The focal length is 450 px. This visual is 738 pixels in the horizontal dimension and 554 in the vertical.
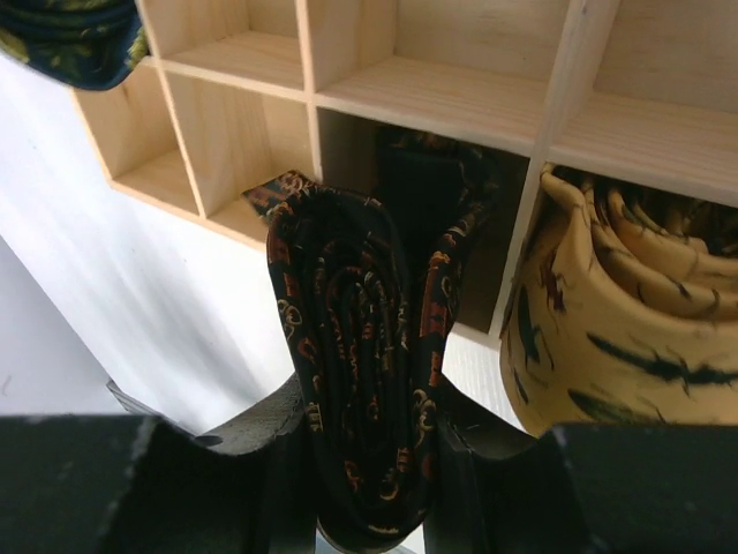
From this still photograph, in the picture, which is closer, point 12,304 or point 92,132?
point 92,132

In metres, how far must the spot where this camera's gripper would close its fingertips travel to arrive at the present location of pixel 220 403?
0.529

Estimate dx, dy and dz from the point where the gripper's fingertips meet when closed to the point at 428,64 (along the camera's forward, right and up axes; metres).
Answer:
(0.007, 0.021, 0.100)

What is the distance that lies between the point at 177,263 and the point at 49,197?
0.639ft

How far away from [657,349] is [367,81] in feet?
0.383

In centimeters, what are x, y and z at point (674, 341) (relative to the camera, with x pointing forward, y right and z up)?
(7.6, 5.2, -0.8)

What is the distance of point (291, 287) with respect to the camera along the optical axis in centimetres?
10.7

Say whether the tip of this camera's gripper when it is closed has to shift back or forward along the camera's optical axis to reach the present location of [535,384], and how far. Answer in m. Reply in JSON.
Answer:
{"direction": "back", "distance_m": 0.033}

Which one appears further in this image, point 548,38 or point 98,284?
point 98,284

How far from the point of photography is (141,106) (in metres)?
0.239

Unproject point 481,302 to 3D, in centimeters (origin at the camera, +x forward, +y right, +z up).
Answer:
(16.8, 4.1, -0.3)

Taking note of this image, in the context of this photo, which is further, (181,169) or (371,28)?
(181,169)

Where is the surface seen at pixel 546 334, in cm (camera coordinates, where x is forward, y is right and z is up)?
(10.4, 4.0, -0.9)

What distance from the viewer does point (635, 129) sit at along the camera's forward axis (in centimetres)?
11.3

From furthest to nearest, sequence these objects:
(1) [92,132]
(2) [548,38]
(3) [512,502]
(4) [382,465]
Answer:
1. (1) [92,132]
2. (2) [548,38]
3. (4) [382,465]
4. (3) [512,502]

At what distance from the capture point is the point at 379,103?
0.429 ft

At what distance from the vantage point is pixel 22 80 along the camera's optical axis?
1.159ft

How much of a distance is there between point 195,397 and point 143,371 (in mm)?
123

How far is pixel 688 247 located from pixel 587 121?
0.161 feet

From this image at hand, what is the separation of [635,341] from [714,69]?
0.294 feet

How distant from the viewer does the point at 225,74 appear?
0.154 meters

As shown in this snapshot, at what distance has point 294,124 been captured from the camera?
8.58 inches

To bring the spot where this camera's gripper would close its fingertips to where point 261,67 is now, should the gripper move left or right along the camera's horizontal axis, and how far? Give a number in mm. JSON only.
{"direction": "left", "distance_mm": 40}

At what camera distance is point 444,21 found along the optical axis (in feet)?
0.489

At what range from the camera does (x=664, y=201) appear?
11.0 centimetres

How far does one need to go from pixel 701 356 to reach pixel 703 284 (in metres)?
0.018

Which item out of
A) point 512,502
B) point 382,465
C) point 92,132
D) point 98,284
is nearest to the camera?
point 512,502
